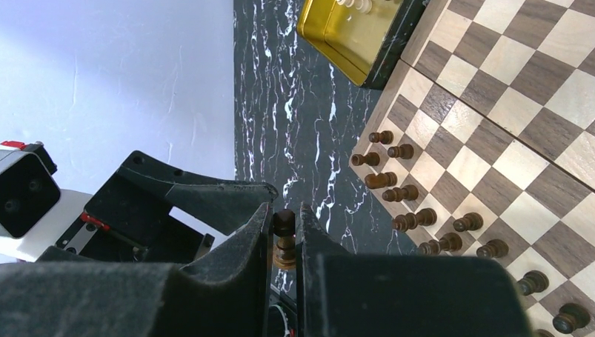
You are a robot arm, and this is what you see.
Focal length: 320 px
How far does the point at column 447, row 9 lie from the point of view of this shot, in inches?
around 11.5 in
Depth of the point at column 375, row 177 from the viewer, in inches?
around 13.4 in
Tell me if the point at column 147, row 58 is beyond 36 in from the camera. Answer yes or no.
no
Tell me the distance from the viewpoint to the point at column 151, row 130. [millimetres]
around 749 mm
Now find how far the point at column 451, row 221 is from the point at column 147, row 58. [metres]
around 0.714 m
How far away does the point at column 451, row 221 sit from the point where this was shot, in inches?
around 11.7 in
